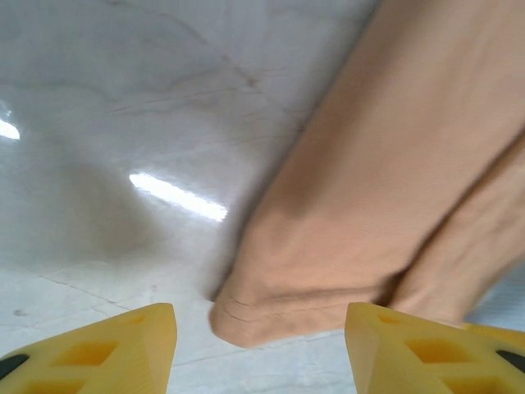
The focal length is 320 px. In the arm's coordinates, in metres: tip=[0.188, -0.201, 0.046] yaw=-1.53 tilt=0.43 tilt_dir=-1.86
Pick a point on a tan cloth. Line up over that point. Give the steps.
Tan cloth: at (402, 178)
Going straight down, the gripper lands at: (226, 253)
Error right in the image ≈ 0.067 m
Error up in the image ≈ 0.019 m
Image right, in the arm's axes = (cos(yaw), sin(yaw)) = (cos(-1.53), sin(-1.53)) = (0.041, -0.999)
Image up, in the arm's axes = (-sin(yaw), cos(yaw)) = (0.999, 0.041)
Move = error right × image right + error up × image up = 0.067 × (0.041, -0.999) + 0.019 × (0.999, 0.041) = (0.022, -0.066) m
Target = tip + move = (0.188, -0.201) + (0.022, -0.066) = (0.210, -0.267) m
Length of the move = √(0.022² + (-0.066)²) = 0.070 m
Lined up to begin with (within 0.02 m)? 0.070 ≥ 0.02, so no
